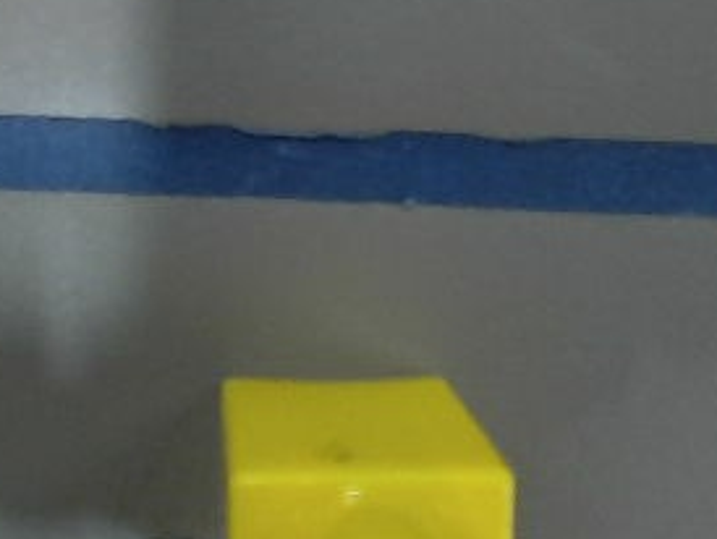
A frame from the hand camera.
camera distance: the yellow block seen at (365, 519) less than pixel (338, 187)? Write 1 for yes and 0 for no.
1
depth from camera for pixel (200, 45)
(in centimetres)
15.8
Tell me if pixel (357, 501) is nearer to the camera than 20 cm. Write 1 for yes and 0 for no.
1
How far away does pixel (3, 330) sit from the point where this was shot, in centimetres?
16.2
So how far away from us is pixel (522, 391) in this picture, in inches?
6.8
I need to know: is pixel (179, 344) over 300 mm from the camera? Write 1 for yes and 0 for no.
0
